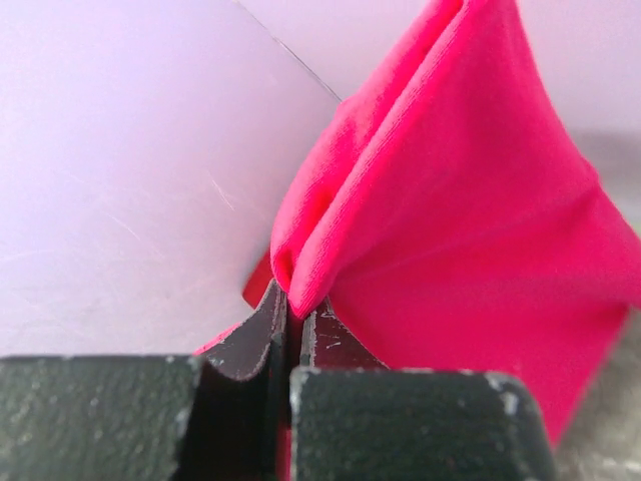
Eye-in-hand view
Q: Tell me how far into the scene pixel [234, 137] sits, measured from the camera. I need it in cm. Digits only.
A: 38.7
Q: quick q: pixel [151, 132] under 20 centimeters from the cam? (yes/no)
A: no
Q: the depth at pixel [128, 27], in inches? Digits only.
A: 12.4
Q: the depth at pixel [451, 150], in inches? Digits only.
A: 5.1
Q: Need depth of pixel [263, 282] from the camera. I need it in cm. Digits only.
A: 41.5
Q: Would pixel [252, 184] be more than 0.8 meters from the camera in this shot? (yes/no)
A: no
